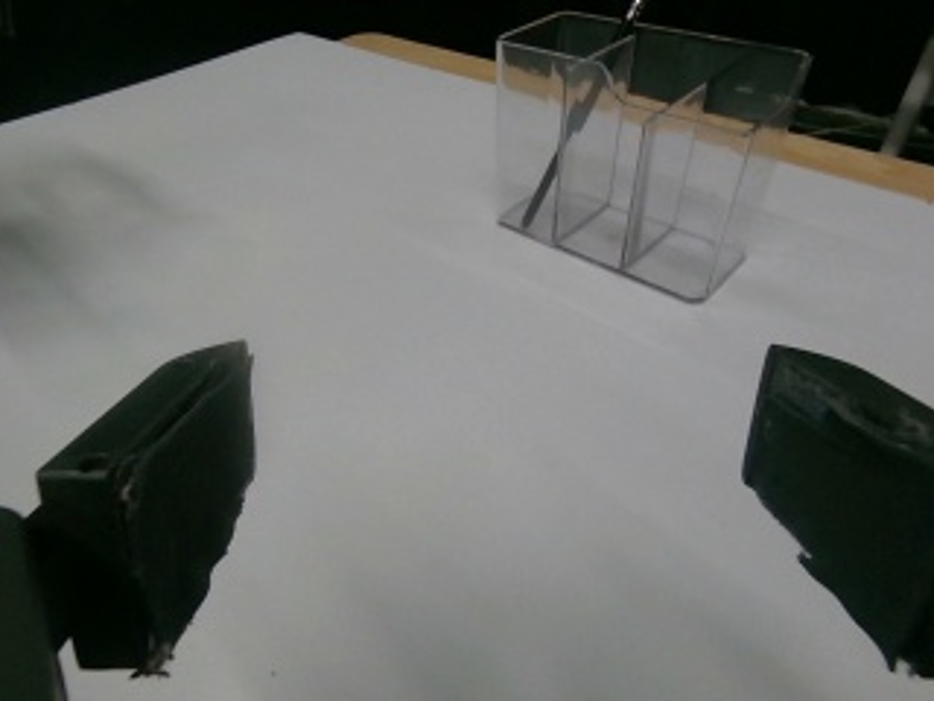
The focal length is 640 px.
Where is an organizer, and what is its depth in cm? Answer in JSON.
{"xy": [649, 115], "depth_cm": 26.7}
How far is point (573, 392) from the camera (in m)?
0.265
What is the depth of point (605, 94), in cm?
27.9
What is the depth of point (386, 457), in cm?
24.5
